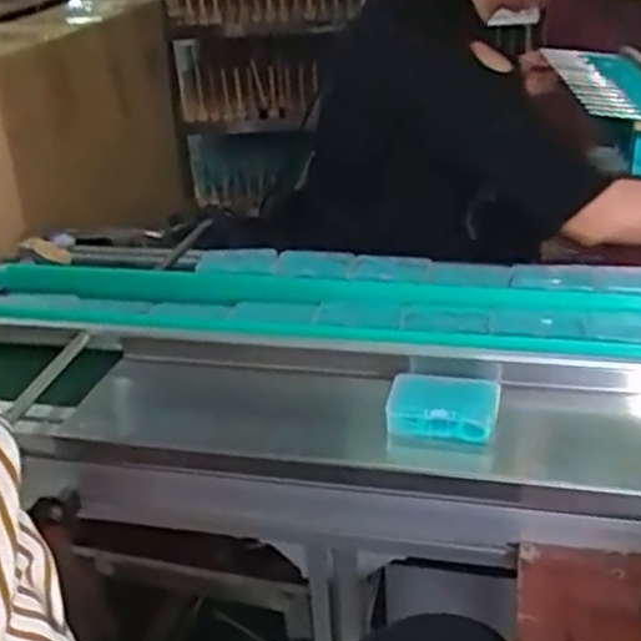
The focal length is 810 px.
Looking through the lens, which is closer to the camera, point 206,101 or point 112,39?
point 112,39

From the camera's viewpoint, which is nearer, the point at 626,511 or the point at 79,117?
the point at 626,511

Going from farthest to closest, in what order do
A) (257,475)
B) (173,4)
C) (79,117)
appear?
(173,4) → (79,117) → (257,475)

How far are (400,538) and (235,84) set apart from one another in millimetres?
1645

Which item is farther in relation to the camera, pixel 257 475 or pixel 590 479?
pixel 257 475

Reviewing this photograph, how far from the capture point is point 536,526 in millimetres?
570

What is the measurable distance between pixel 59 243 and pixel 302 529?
0.582 metres

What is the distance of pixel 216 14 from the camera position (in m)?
2.072

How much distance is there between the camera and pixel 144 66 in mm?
1515

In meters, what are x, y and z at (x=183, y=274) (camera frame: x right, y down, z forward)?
(-0.142, -0.047, 0.850)

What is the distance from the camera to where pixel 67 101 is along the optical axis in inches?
50.08

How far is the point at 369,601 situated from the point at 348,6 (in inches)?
71.90

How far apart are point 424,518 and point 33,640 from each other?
37.1cm

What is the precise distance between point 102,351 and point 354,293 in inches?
9.73

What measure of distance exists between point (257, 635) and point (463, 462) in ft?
3.688

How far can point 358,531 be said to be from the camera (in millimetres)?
610

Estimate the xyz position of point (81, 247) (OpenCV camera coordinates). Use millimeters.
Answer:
(-303, -92, 1037)

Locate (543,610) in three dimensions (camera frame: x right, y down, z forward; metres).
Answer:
(0.145, 0.189, 0.520)

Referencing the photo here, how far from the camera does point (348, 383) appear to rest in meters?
0.696

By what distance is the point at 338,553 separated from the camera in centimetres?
62.1

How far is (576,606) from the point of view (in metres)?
0.523

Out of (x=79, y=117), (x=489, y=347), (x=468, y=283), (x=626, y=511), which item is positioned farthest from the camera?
(x=79, y=117)

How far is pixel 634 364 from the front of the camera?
647 mm
